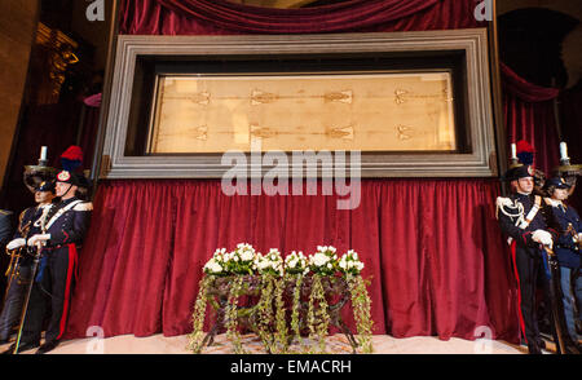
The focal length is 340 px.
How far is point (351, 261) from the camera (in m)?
3.44
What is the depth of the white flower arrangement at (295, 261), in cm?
354.9
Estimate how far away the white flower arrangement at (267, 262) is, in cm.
353.1
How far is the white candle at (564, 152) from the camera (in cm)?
377.1
